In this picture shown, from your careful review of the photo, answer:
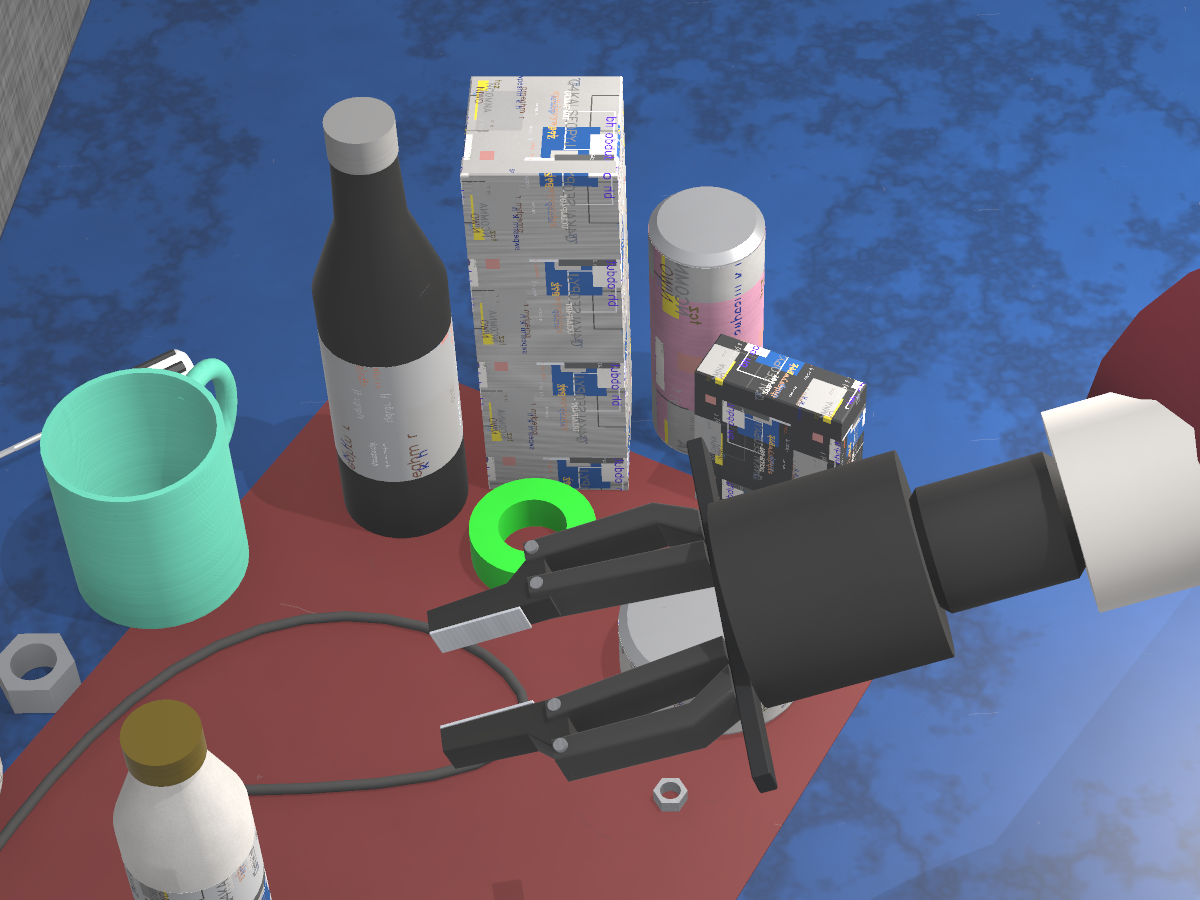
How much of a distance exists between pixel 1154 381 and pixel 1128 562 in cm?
5.7

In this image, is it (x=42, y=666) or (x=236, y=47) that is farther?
(x=236, y=47)

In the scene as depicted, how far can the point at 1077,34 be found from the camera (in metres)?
1.472

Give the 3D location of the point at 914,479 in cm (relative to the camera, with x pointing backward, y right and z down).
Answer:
(-124.9, 15.0, 1.4)

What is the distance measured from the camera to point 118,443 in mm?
1217

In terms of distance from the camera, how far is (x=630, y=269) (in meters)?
1.353

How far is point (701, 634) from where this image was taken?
1.143 meters

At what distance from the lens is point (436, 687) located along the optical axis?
3.845 ft

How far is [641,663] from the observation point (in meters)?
1.136

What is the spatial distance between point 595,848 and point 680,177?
43.0 centimetres

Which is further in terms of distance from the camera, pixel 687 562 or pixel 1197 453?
pixel 687 562

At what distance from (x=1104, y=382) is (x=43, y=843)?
53.0 centimetres

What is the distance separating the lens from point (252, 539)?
123.5cm

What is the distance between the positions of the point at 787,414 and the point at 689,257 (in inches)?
3.25

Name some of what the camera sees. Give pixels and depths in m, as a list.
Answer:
- box [773, 416]: 1.174 m

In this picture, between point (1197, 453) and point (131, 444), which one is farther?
point (131, 444)

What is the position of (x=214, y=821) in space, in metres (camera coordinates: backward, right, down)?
(-0.973, -0.143, 0.138)

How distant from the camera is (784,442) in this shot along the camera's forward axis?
3.879ft
